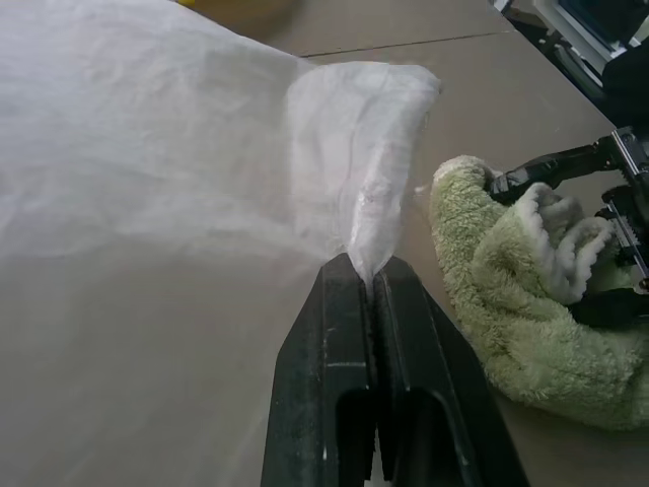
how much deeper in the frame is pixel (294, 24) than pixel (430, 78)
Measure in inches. 5.6 inches
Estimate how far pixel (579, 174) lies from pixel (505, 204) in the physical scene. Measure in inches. 1.9 inches
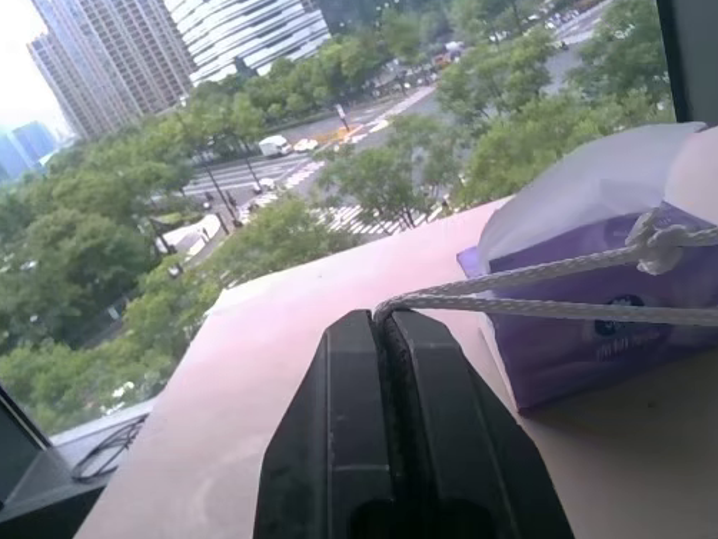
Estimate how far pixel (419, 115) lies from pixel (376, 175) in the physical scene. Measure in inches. 5.2 inches
